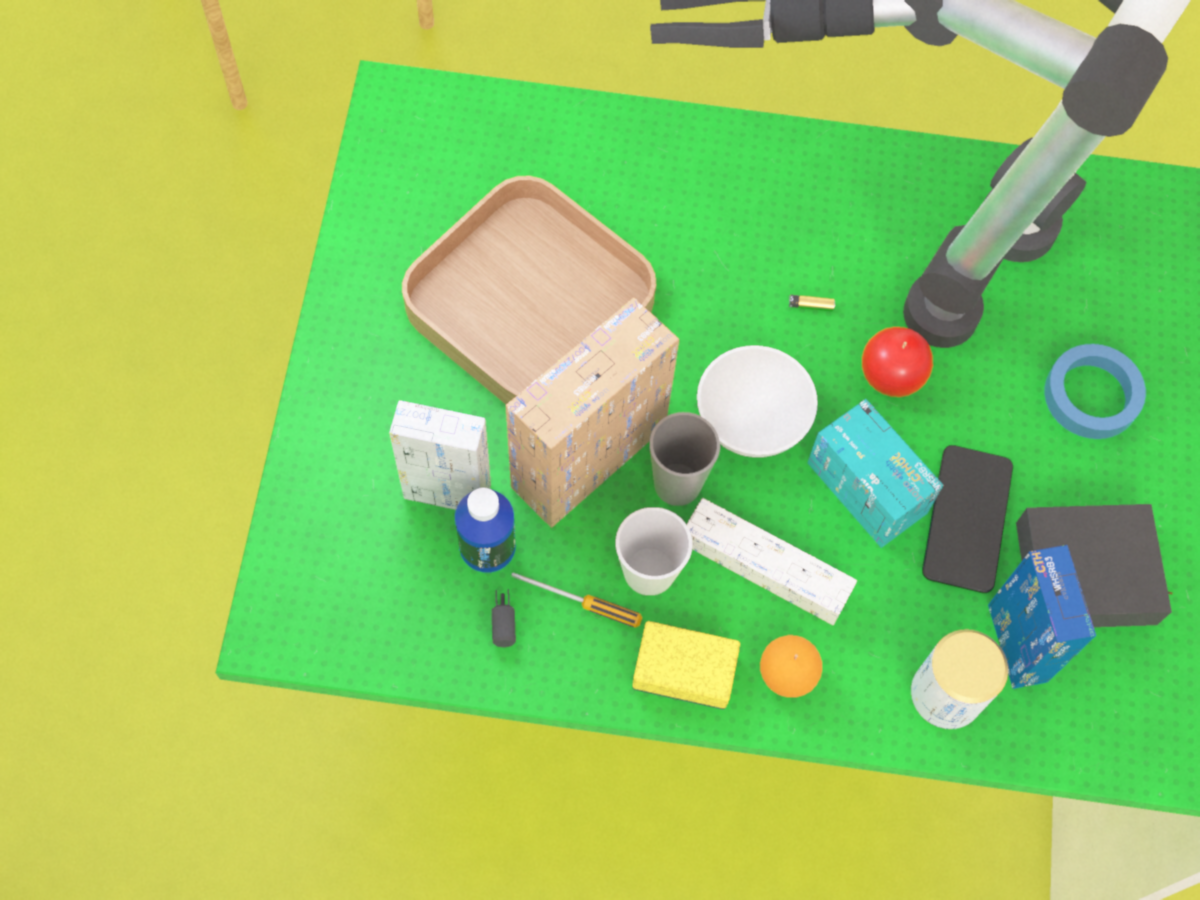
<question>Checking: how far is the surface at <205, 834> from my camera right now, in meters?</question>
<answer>2.47 m</answer>
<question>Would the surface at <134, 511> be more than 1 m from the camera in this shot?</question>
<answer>yep</answer>
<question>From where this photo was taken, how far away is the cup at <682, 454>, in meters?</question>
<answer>1.77 m</answer>
